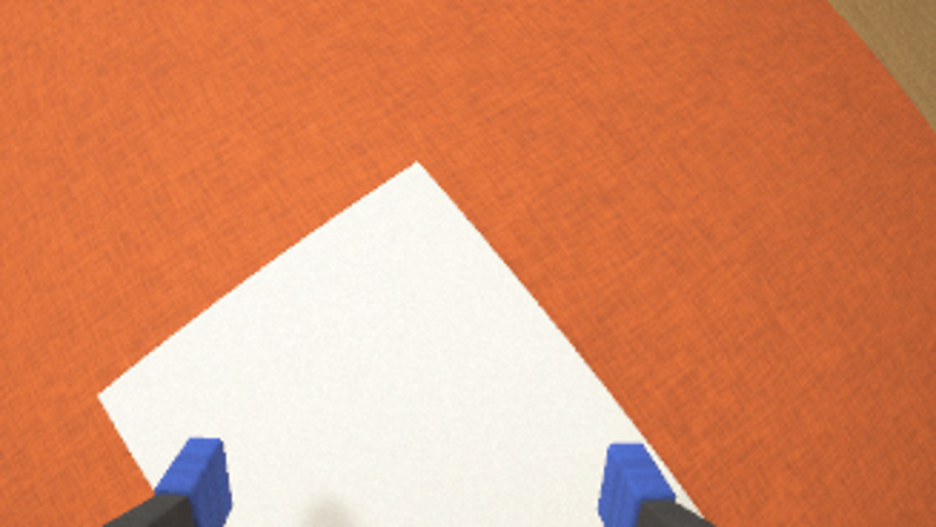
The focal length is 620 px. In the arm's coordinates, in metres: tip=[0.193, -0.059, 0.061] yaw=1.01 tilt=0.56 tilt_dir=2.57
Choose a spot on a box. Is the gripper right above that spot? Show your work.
Box: pixel (396, 439)
Where the gripper would land: (414, 480)
Gap right in the image ≈ -0.006 m
Gap up in the image ≈ 0.012 m
Image right, in the arm's axes = (cos(yaw), sin(yaw)) = (cos(1.01), sin(1.01)) = (0.532, 0.847)
Image up, in the arm's axes = (-sin(yaw), cos(yaw)) = (-0.847, 0.532)
Move = gap right · image right + gap up · image up = -0.006 · (0.532, 0.847) + 0.012 · (-0.847, 0.532) = (-0.013, 0.001) m
Goal = tip + move = (0.193, -0.059) + (-0.013, 0.001) = (0.180, -0.058) m
Length of the move = √((-0.013)² + 0.001²) = 0.013 m
Lined up (within 0.02 m)? 0.013 < 0.02, so yes
